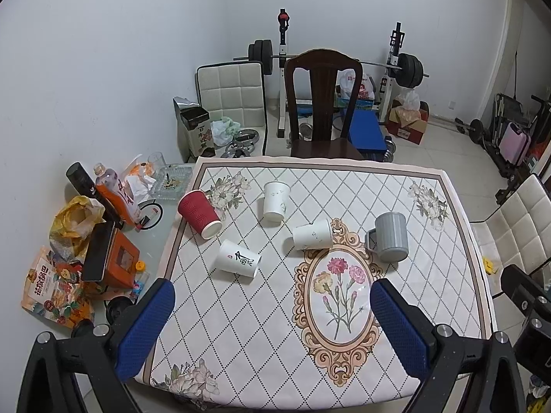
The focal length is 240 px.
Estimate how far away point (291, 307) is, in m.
0.486
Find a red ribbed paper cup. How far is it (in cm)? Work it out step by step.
Position in the image: (194, 208)
Edge pixels: (186, 194), (213, 236)
Size in pixels = sqrt((213 - 186)**2 + (236 - 194)**2) = 50 px
True size ~ 12.9 cm
Distance from the camera = focal length * true size / size in pixels = 240 * 12.9 / 50 = 61.9 cm
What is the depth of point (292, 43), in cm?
177.3
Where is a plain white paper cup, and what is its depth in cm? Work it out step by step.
Position in the image: (235, 259)
Edge pixels: (218, 253), (258, 266)
Size in pixels = sqrt((258 - 218)**2 + (266 - 253)**2) = 42 px
True size ~ 9.0 cm
Distance from the camera = focal length * true size / size in pixels = 240 * 9.0 / 42 = 51.4 cm
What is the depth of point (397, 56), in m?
1.535
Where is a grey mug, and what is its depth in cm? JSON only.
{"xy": [390, 224], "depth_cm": 50.8}
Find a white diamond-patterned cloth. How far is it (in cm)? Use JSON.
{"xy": [231, 329], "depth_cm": 45.9}
